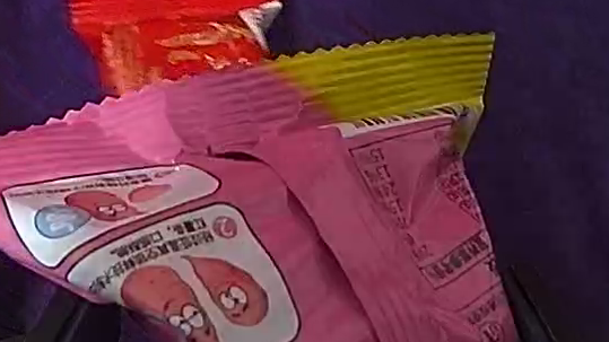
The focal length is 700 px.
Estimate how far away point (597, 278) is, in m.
0.172
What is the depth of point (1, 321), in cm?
13.6
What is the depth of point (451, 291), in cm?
10.0
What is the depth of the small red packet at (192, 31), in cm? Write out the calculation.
Real span: about 4.8 cm
Opposite edges: (84, 43), (269, 23)
Apparent span = sqrt((269 - 84)^2 + (43 - 23)^2) = 186 px
Distance = focal length * real span / apparent span = 700 * 4.8 / 186 = 18.1 cm
